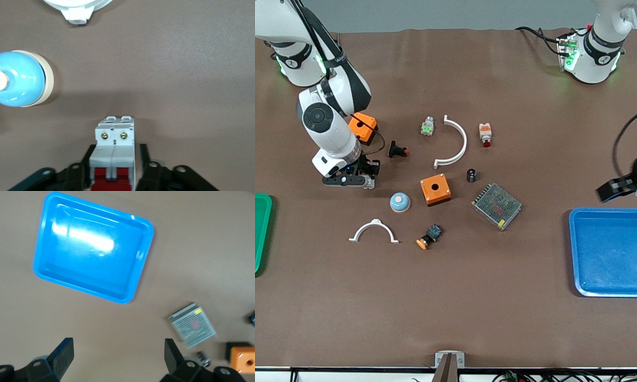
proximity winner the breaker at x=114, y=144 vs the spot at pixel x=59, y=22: The breaker at x=114, y=144.
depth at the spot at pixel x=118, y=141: 6in.
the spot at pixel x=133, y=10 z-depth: 7in.
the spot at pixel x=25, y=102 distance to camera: 6in.
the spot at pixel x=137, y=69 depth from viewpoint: 7in.
